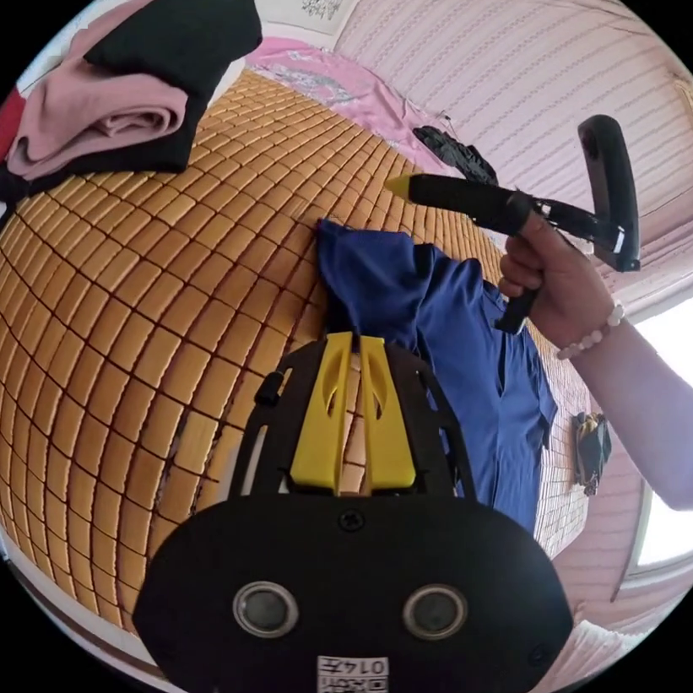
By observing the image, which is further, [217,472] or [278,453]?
[217,472]

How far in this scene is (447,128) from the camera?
1.072m

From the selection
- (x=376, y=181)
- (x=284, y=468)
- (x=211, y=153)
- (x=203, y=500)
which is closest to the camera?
(x=284, y=468)

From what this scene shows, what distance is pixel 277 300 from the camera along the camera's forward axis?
0.229 metres

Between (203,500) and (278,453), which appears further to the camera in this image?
(203,500)

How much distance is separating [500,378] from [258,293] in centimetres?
43.9

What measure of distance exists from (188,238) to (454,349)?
37.5cm

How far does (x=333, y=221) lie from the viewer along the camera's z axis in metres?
0.296

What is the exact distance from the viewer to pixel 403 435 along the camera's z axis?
0.073 meters

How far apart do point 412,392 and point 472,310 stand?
1.256ft

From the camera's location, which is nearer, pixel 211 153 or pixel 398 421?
pixel 398 421

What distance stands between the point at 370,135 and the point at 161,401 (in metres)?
0.692

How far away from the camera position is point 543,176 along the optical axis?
45.43 inches

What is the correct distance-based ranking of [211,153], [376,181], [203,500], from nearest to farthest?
[203,500], [211,153], [376,181]

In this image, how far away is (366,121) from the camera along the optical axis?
0.495 meters

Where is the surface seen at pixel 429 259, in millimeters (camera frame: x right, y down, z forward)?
(126, -133, 337)

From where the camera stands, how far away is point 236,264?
217 millimetres

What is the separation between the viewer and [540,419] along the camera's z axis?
0.459 m

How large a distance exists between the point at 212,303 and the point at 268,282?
0.200 feet

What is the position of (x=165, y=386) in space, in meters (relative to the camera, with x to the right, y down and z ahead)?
(-0.143, 0.032, 0.156)

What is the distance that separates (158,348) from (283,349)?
0.110 meters

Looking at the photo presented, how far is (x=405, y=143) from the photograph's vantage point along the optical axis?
0.563 metres

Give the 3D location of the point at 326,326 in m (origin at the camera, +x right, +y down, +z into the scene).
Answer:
(-0.021, -0.021, 0.248)
